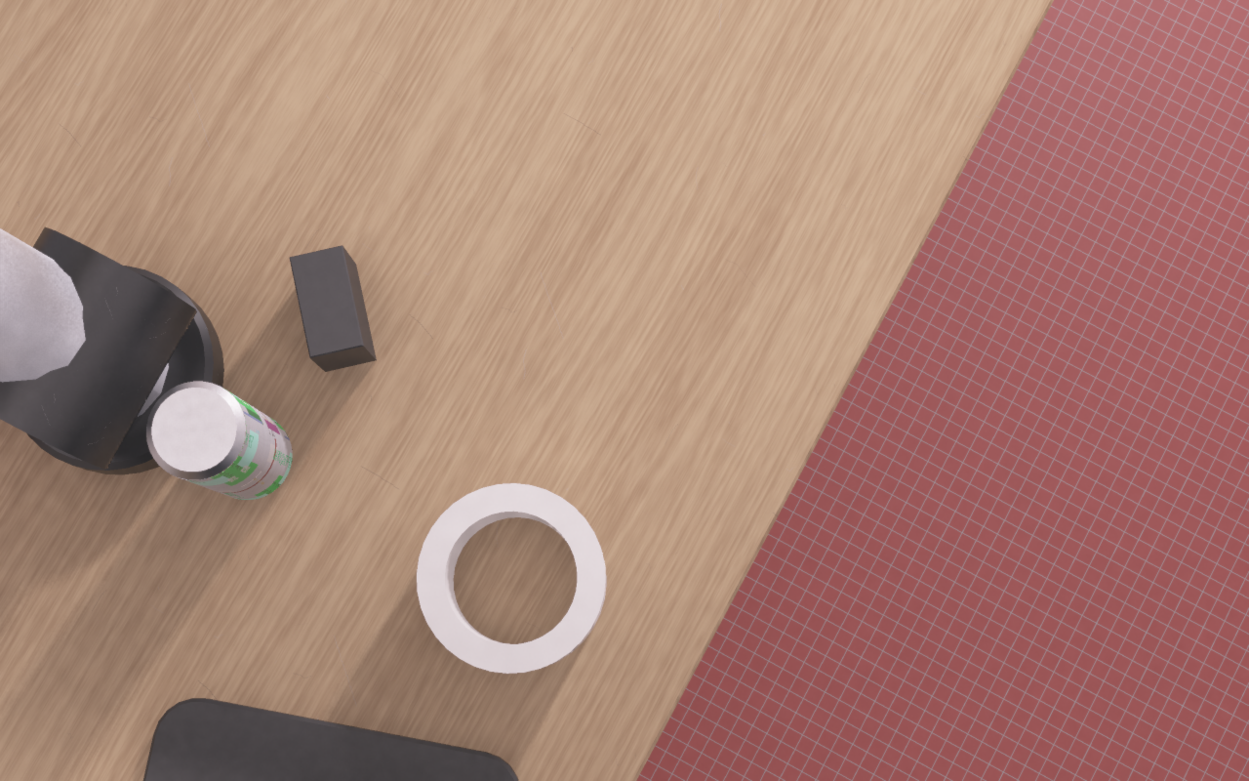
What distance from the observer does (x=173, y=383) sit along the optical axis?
996 mm

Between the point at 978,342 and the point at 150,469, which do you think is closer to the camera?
the point at 150,469

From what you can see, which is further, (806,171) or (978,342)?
(978,342)

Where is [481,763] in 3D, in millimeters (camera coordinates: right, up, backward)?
(-84, -219, -988)

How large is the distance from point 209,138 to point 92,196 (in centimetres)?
8.1

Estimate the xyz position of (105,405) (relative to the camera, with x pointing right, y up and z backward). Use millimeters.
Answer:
(-280, -8, -912)

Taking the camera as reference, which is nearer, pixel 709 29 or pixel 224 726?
pixel 224 726

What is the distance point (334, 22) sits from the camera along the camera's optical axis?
1066 millimetres

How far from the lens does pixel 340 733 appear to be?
3.250ft

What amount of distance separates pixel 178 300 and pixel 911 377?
94.8 cm

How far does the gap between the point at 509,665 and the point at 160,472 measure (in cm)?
25.0

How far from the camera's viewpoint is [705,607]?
1011 mm

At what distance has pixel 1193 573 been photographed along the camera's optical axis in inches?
66.04

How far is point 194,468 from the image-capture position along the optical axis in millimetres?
889

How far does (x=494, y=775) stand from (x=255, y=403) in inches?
10.51

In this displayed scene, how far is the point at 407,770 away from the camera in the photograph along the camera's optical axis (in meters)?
0.99

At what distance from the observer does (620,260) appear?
1042 millimetres
